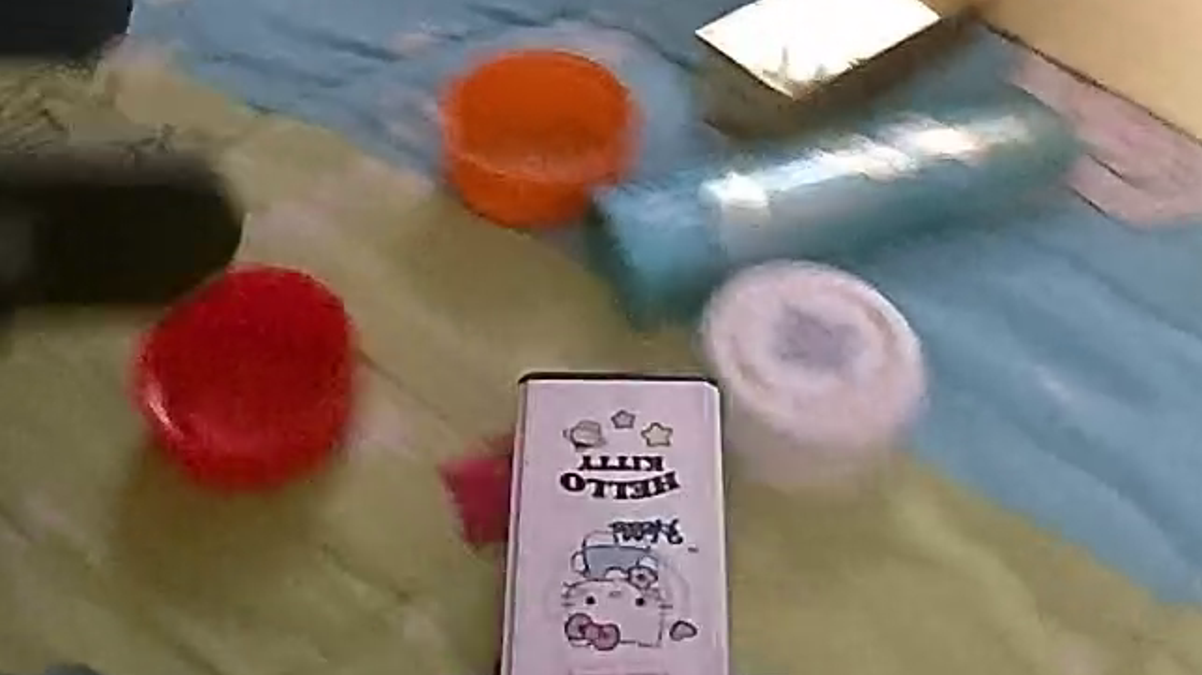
Q: Measuring how far the small orange cap at (533, 118) is from the red cap at (243, 373), with the tape's end hooked on the red cap at (243, 373), which way does the tape run across the photo: right or left?
(1) right (2) left
A: 1
Q: If this photo were rotated 360 degrees, which side would the red cap at (243, 373) be on, right or left?
(1) right (2) left
A: 2
